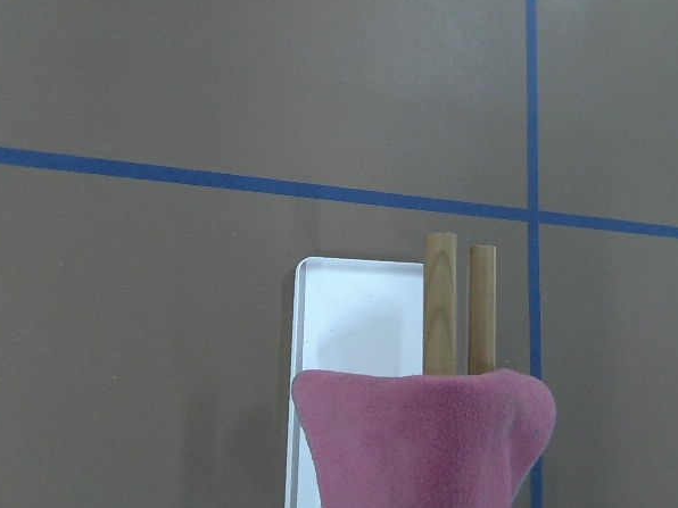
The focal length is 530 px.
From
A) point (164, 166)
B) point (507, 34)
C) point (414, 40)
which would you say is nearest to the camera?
point (164, 166)

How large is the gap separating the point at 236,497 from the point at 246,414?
0.05 metres

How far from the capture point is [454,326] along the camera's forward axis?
238 mm

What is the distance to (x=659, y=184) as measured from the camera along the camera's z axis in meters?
0.47

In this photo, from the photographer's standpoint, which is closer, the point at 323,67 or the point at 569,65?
the point at 323,67

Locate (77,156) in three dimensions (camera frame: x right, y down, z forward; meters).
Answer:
(-0.159, -0.060, 0.319)

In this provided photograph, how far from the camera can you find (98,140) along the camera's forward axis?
323mm

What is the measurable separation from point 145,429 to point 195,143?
0.590 feet

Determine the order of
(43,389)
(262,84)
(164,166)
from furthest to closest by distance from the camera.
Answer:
1. (262,84)
2. (164,166)
3. (43,389)

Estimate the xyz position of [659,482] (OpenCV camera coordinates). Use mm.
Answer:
(260, 186, 433)

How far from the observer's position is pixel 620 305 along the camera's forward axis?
1.443ft

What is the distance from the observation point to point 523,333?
407 millimetres

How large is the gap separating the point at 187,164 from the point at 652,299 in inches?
15.42

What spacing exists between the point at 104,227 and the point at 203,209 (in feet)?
0.20

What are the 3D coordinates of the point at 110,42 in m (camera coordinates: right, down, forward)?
(-0.145, -0.134, 0.332)

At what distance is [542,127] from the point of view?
0.43 metres

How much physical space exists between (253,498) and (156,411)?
0.08 meters

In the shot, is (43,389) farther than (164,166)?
No

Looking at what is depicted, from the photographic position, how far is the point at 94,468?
304 millimetres

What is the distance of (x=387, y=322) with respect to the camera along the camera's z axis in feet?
1.22

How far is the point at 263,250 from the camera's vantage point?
13.75 inches

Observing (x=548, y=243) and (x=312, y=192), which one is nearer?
(x=312, y=192)

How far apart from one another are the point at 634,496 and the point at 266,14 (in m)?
0.46
